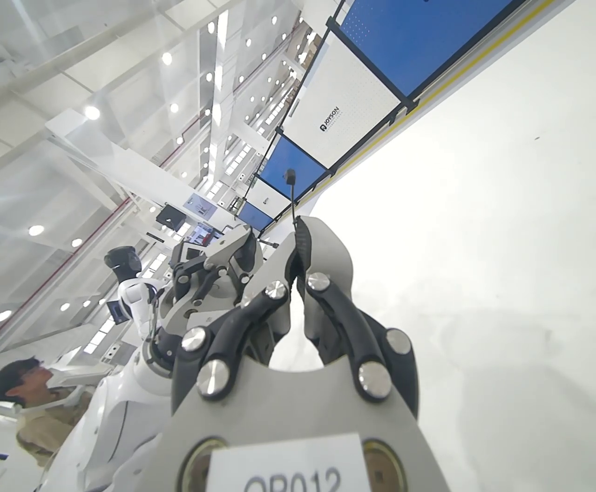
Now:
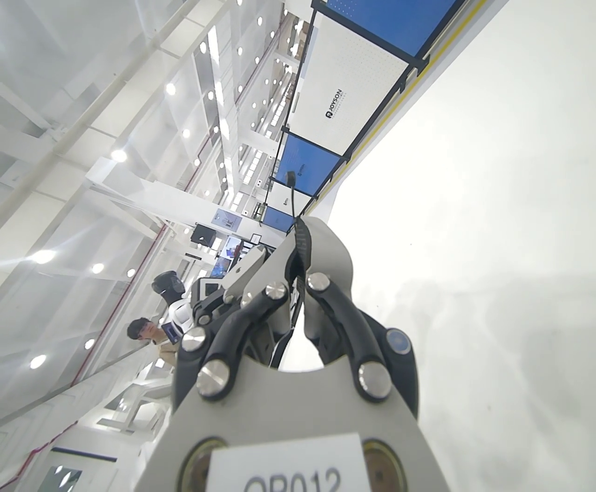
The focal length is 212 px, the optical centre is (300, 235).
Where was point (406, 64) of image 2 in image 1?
[398, 101]
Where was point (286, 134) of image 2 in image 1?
[279, 135]
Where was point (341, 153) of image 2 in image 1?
[327, 167]
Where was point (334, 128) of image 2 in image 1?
[325, 141]
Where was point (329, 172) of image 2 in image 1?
[313, 181]
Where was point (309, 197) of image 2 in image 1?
[289, 202]
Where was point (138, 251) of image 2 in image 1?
[90, 221]
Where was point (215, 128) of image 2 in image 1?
[206, 111]
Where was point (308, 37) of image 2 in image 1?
[318, 50]
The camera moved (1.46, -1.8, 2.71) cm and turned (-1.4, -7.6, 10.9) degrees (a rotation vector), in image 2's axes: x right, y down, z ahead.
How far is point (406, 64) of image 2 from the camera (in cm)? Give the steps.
In image 1: (398, 101)
Lens distortion: small
With the camera's turn undone = (398, 101) rotated by (1.4, 7.6, -10.9) degrees = (406, 64)
Disparity in x = 406 - 406 = 0 px, too small to triangulate
Depth by eye: about 193.2 cm
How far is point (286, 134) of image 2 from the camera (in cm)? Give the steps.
In image 1: (279, 135)
Lens distortion: small
With the camera's turn undone = (279, 135) rotated by (1.4, 7.6, -10.9) degrees = (288, 133)
Disparity in x = 288 - 286 = 2 px, too small to triangulate
Depth by eye: about 312.8 cm
